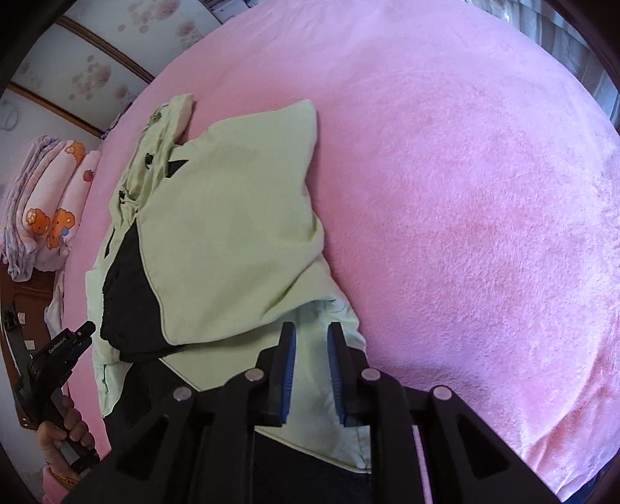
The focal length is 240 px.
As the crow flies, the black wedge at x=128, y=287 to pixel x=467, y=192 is 40 cm.
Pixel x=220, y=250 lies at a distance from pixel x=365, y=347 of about 14 cm.
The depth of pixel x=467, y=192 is 14 cm.
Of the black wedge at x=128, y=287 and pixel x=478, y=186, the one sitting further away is the black wedge at x=128, y=287.
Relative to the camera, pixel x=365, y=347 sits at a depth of 15 cm.
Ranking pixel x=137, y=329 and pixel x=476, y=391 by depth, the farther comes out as pixel x=137, y=329.
